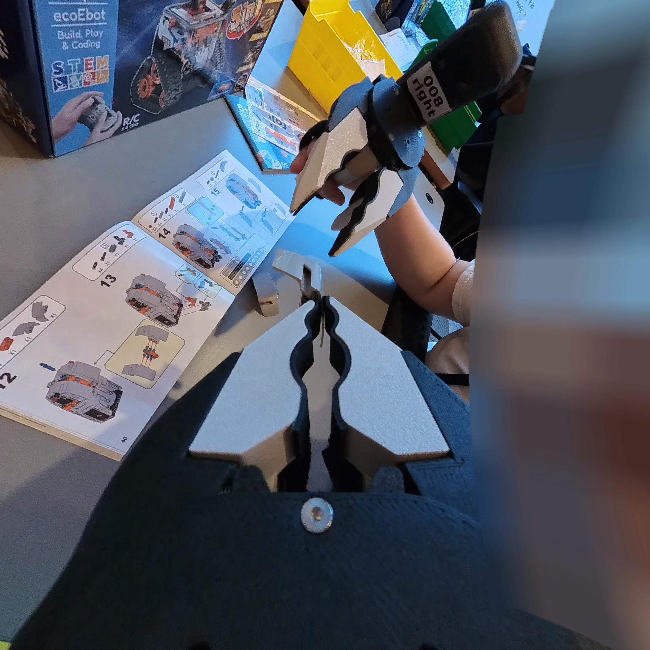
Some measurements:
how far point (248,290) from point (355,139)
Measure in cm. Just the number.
19.7
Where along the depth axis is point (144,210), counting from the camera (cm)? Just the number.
28.0
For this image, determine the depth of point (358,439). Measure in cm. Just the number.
6.8
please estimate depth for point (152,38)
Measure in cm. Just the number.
23.8
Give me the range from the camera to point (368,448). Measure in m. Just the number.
0.067
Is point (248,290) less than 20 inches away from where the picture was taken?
yes
